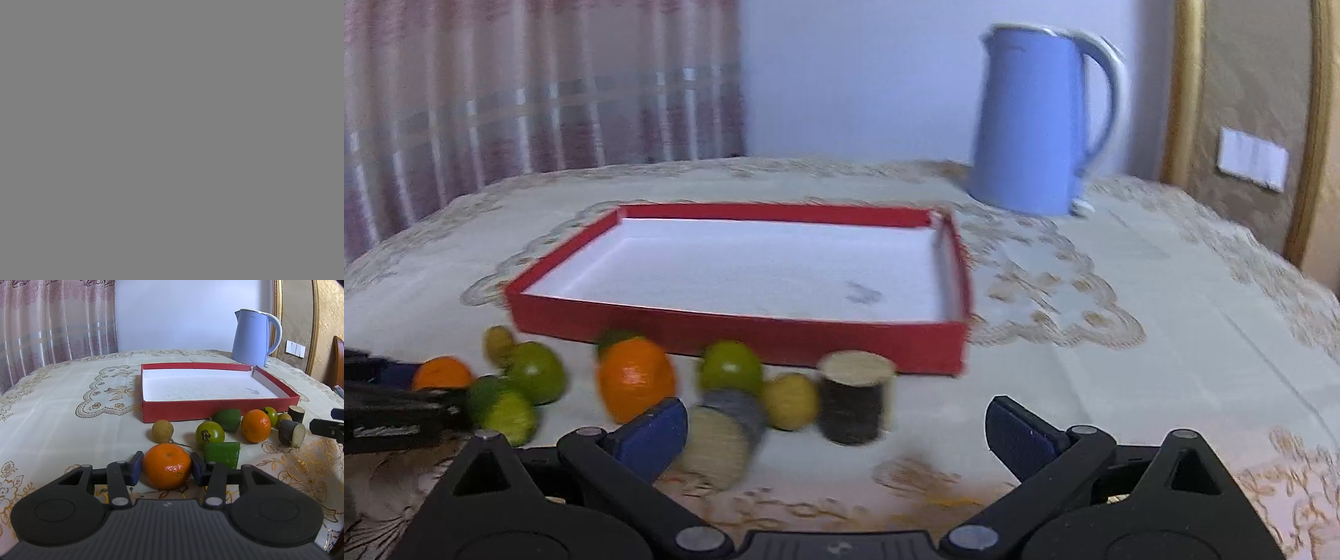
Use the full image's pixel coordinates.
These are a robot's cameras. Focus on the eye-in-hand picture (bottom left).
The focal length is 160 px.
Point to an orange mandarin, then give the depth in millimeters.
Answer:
(167, 465), 127 millimeters

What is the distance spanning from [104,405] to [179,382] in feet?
0.556

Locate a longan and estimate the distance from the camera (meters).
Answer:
(163, 430), 0.182 meters

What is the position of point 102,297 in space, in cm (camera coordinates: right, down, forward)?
(-52.0, -95.4, 93.9)

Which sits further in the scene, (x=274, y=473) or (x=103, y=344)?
(x=103, y=344)

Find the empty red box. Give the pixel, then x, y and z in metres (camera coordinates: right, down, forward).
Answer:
[215, 409], at (0.068, -0.010, 0.222)

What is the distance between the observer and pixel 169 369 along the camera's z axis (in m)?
0.371

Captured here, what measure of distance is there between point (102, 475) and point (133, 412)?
0.162 meters

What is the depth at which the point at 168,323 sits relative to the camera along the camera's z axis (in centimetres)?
109.8

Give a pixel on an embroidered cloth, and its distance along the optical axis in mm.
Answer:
(64, 400), 282 mm

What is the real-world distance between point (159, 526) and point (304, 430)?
22.6 cm

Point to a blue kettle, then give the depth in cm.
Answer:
[253,338], 49.6 cm

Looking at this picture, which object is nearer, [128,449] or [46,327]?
[128,449]

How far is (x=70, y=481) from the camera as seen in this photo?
7.5cm

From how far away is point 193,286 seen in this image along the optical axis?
0.883 meters

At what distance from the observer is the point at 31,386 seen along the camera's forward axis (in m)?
0.367

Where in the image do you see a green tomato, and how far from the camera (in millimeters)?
(210, 434), 165 millimeters

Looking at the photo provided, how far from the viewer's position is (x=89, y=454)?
169 mm

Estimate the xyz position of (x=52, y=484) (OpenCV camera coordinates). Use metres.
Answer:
(-0.059, 0.035, 0.061)

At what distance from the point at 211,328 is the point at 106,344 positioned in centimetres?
87.0

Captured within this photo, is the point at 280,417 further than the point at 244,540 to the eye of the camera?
Yes

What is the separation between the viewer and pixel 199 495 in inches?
4.93

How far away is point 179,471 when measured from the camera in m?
0.125
